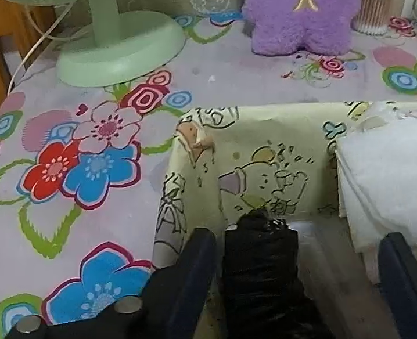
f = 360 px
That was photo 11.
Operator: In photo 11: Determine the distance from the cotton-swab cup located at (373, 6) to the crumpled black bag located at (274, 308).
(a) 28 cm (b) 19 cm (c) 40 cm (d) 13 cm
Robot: c
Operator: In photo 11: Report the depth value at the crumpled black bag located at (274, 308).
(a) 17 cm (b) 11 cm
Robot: a
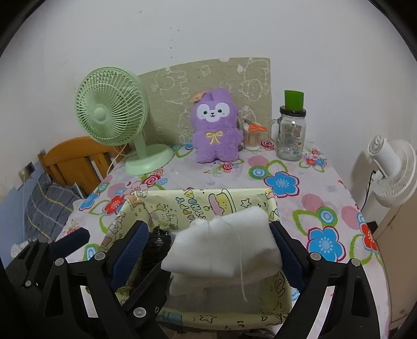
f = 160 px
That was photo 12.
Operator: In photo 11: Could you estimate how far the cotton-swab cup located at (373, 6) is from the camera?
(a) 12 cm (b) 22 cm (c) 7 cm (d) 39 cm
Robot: d
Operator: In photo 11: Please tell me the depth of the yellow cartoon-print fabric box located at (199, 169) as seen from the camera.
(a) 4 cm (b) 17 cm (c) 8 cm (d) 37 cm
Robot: b
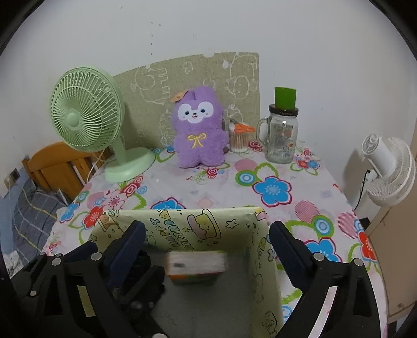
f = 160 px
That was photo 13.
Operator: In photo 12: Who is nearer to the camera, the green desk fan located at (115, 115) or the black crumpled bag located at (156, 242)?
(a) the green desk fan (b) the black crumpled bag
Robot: b
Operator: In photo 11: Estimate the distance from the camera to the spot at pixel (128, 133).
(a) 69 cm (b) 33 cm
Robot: b
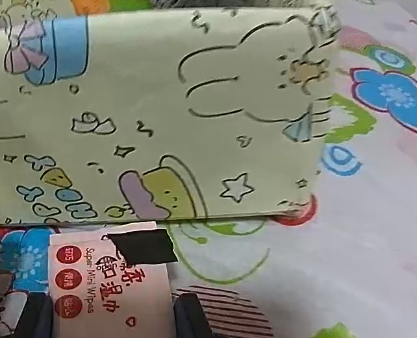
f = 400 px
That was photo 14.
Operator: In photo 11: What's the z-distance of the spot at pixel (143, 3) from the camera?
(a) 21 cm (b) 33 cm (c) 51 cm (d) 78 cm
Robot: c
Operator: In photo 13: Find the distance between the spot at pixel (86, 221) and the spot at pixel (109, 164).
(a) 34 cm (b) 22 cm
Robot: b
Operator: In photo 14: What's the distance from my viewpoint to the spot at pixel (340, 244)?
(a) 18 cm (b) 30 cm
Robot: a
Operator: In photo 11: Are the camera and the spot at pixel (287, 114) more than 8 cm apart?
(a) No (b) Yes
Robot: b
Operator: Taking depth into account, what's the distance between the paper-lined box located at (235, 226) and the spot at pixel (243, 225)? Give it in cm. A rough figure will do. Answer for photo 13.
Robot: 1 cm.
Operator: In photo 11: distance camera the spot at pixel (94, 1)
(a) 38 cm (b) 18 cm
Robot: a
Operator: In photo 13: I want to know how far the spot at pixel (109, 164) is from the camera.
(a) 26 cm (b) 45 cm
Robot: b
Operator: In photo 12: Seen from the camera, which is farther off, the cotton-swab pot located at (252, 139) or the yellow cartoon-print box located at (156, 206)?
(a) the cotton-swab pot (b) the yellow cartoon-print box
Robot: a
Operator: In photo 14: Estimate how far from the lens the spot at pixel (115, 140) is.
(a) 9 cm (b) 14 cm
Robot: b
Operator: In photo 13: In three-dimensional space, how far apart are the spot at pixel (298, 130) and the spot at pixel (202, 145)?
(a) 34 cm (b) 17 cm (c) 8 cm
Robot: a
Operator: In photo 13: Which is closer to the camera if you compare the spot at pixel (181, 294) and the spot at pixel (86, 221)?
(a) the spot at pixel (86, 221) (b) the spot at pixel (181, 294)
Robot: b
